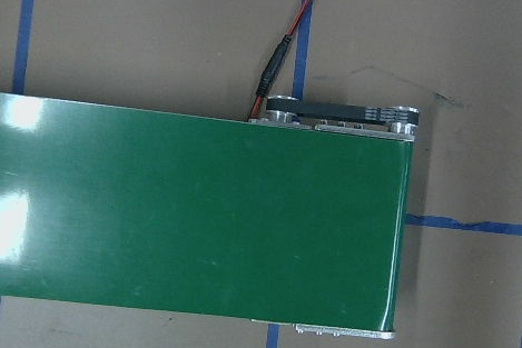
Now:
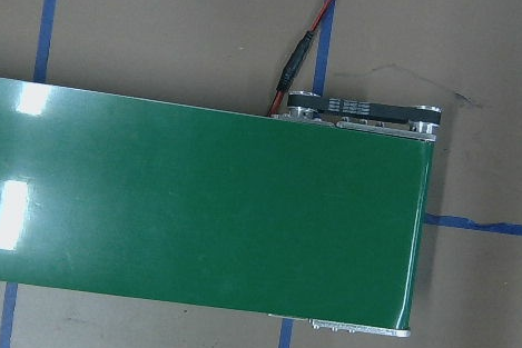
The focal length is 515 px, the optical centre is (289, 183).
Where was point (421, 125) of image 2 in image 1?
[399, 125]
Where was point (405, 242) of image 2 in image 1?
[387, 244]
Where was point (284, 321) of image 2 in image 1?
[270, 327]
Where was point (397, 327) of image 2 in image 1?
[382, 329]
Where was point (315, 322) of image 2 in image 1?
[299, 327]
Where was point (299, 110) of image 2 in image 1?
[278, 114]
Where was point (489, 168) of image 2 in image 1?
[471, 167]
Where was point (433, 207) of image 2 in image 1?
[416, 208]
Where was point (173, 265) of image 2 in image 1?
[154, 273]
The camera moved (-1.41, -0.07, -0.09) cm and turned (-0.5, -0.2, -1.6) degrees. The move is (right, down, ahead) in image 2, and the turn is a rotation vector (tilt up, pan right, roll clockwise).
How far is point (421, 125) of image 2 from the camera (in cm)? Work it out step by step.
Same point in image 1: (399, 125)
Lens distortion: small
Without the rotation = (399, 125) rotated by (0.5, 0.2, 1.6) degrees = (403, 124)
Shift in x = 403 − 421 = -18 px
Pixels from centre = 403 − 289 = 114 px
Depth = (focal length × move right − pixels from centre × move ahead) / shift = (515 × (-1.41) − 114 × (-0.09)) / (-18) = (-726.15 − (-10.26)) / (-18) = -715.89 / (-18) = 39.8 cm
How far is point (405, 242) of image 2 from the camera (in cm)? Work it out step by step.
Same point in image 1: (387, 244)
Lens distortion: small
Without the rotation = (387, 244) rotated by (0.5, 0.2, 1.6) degrees = (387, 242)
Shift in x = 387 − 405 = -18 px
Pixels from centre = 387 − 289 = 98 px
Depth = (focal length × move right − pixels from centre × move ahead) / shift = (515 × (-1.41) − 98 × (-0.09)) / (-18) = (-726.15 − (-8.82)) / (-18) = -717.33 / (-18) = 39.9 cm
